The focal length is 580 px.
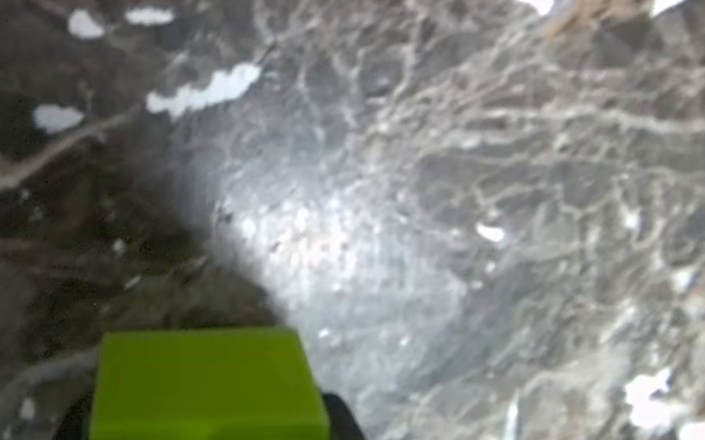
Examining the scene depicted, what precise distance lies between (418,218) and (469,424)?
0.05m

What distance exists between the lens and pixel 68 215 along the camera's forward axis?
8.2 centimetres

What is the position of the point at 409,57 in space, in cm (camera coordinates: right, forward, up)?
(0.9, 9.8, 2.5)

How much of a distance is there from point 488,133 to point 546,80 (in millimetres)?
14

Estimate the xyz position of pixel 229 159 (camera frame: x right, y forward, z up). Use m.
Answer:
(-0.019, 0.091, 0.009)

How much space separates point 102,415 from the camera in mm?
78

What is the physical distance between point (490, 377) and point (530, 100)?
5.3 cm

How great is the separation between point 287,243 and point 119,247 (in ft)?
0.09

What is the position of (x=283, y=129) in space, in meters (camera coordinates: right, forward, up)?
(-0.011, 0.093, 0.013)

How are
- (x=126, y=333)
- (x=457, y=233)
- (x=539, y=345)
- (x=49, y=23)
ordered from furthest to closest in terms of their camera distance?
1. (x=539, y=345)
2. (x=457, y=233)
3. (x=126, y=333)
4. (x=49, y=23)

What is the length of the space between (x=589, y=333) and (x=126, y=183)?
101 mm

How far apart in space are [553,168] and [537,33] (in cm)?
2.5

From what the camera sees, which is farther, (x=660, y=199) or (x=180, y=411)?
(x=660, y=199)

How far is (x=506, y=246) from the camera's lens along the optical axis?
4.84 inches

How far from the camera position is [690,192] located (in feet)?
0.46

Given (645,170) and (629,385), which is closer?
(645,170)

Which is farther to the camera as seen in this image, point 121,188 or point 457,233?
point 457,233

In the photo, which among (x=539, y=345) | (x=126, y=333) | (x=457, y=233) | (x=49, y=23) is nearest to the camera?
(x=49, y=23)

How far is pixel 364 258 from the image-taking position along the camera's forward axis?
0.359 ft

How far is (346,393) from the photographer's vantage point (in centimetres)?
11.9

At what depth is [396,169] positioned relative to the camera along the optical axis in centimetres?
10.6

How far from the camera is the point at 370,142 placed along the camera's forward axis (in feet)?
0.33

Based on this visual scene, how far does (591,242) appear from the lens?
0.434ft
